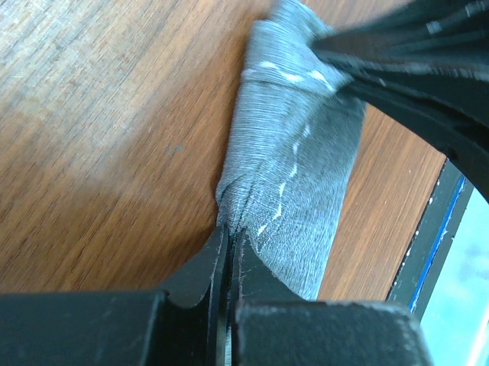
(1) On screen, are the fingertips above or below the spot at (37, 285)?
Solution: above
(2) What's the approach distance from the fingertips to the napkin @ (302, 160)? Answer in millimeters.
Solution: 31
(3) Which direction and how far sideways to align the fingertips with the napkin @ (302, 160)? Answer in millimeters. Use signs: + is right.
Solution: 36
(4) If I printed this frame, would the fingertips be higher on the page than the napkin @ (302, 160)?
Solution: no
